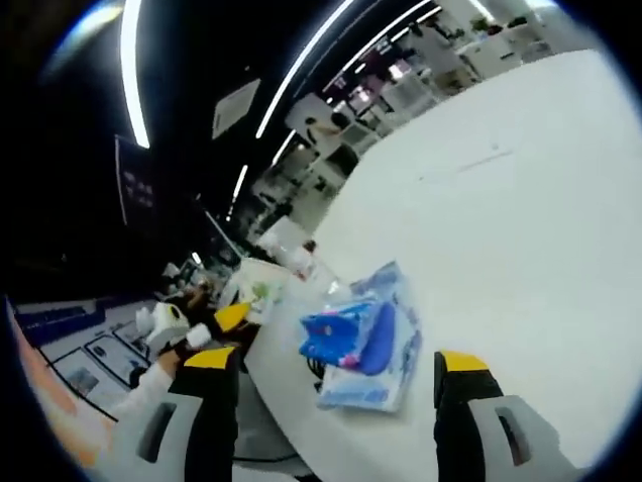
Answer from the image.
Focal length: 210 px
estimated depth of the spot at (346, 388) (cm) = 21
estimated depth of the spot at (387, 92) (cm) = 190
estimated depth of the spot at (426, 315) (cm) = 23
estimated depth of the spot at (357, 370) (cm) = 23
